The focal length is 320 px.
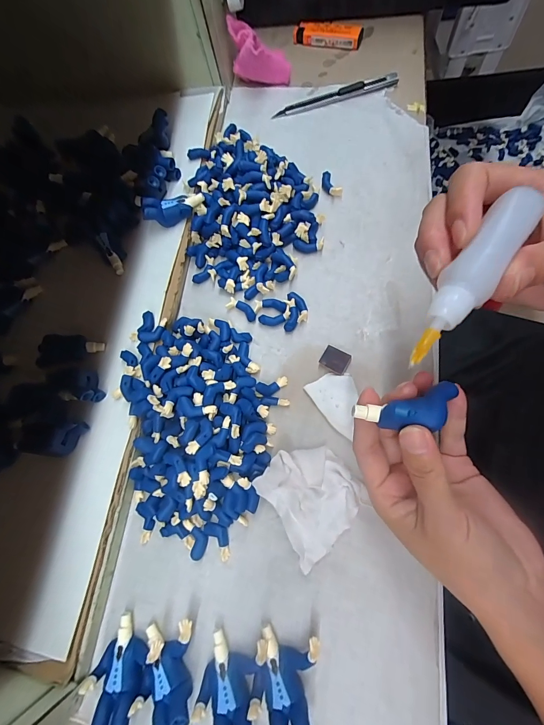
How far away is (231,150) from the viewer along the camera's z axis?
34.9 centimetres

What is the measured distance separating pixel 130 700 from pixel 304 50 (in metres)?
0.630

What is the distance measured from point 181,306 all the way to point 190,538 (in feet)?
0.645

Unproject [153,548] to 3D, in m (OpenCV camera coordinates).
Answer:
(-0.088, 0.139, 0.242)

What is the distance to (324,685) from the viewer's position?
8.24 inches

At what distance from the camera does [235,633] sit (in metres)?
0.222

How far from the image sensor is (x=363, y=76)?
375mm

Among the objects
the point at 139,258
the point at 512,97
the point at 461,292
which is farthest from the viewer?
the point at 512,97

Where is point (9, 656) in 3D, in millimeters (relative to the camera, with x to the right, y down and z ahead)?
(-174, 195, 215)

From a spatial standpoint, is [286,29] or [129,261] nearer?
[129,261]

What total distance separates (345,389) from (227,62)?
15.35 inches

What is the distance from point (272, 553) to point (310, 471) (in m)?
0.064

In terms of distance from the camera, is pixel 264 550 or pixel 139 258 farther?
pixel 139 258

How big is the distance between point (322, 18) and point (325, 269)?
0.342 metres

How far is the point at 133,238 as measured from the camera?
317 millimetres

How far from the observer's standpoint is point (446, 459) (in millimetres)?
203

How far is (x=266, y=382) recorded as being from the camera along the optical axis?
0.900ft

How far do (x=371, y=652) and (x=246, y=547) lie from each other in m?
0.104

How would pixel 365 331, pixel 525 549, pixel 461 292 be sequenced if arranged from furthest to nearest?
pixel 365 331 > pixel 525 549 > pixel 461 292

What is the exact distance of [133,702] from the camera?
202 millimetres

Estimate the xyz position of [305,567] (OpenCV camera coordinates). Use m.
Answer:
(0.023, 0.141, 0.224)

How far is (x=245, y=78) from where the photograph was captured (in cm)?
37.8

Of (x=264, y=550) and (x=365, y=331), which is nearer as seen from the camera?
(x=264, y=550)
